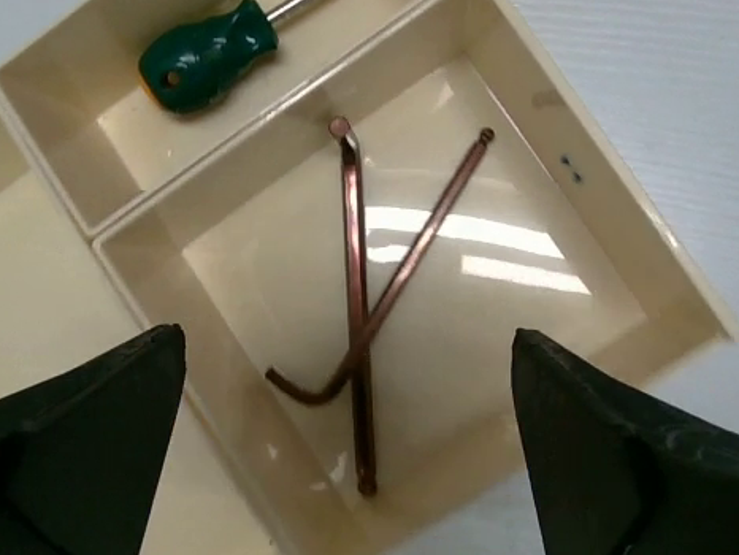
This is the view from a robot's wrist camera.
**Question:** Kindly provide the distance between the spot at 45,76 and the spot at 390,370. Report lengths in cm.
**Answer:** 18.8 centimetres

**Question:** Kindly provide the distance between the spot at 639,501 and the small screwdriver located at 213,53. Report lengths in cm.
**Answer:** 23.8 centimetres

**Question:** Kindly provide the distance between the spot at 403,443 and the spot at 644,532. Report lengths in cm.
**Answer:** 21.1 centimetres

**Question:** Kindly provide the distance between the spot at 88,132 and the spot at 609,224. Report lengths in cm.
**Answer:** 22.7 centimetres

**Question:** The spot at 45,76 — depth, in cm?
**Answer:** 24.5 centimetres

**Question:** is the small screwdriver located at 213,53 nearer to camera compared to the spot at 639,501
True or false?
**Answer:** False

